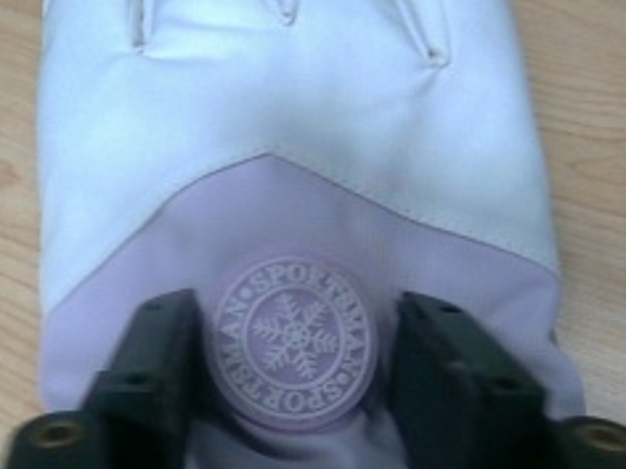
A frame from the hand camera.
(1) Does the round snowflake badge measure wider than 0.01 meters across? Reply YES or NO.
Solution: YES.
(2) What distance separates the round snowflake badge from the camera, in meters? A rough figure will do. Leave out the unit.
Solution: 0.09
